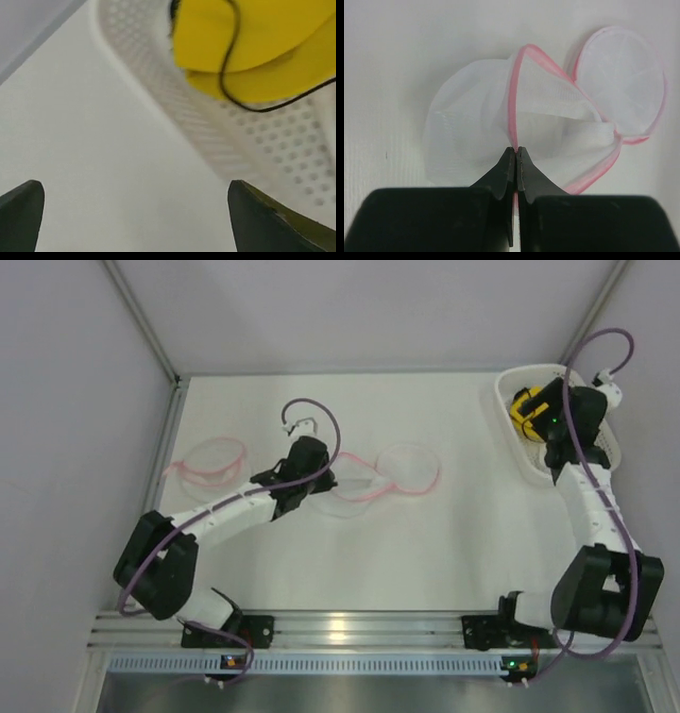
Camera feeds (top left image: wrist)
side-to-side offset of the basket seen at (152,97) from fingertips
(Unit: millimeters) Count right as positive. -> +11
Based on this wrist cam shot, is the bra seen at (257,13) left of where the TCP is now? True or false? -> false
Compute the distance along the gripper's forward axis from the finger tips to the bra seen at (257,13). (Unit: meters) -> 0.198
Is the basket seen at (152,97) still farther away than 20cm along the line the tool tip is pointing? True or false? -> false
